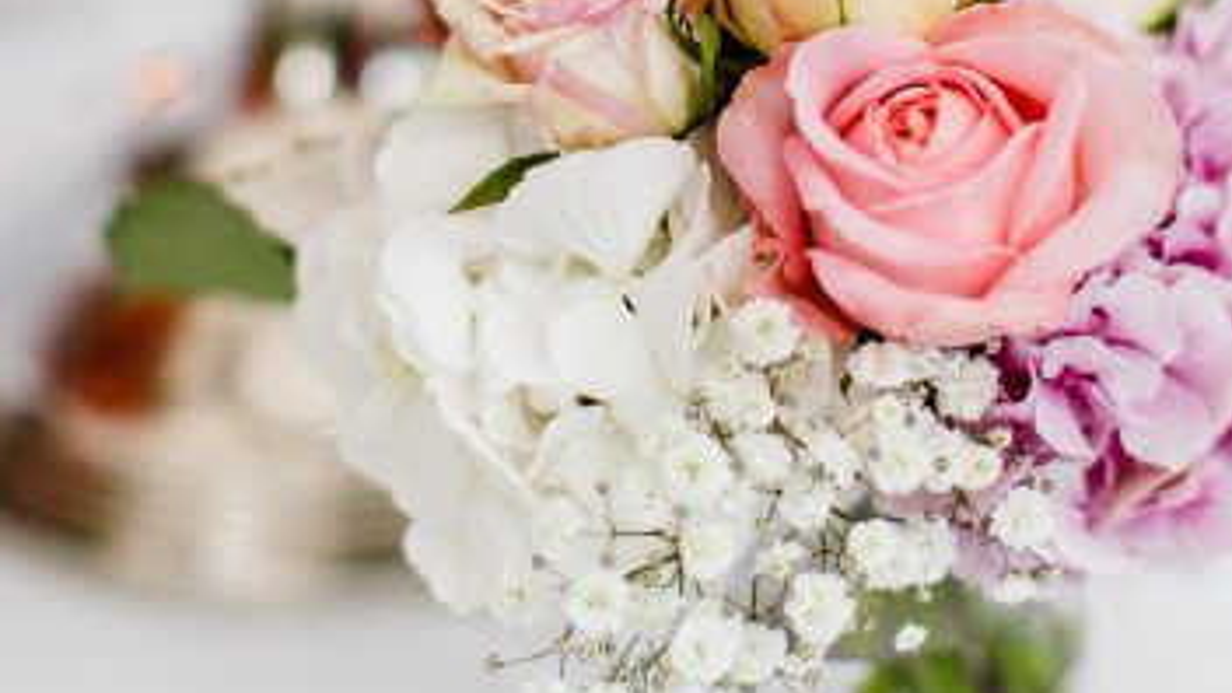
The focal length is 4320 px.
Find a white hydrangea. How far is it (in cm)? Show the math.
Location: (638, 428)
Edge pixels: (330, 225), (918, 631)
Size in the image = sqrt((918 - 330)^2 + (631 - 225)^2) = 715 px
Real size ≈ 11.6 cm
Depth = focal length * real size / size in the image = 4320 * 11.6 / 715 = 70.1 cm
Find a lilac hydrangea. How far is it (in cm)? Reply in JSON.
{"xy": [1184, 327], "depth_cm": 70.1}
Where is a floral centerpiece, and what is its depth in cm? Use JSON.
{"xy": [803, 187], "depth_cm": 68.0}
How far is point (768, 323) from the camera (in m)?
0.69
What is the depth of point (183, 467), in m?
0.90
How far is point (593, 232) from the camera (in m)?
0.70
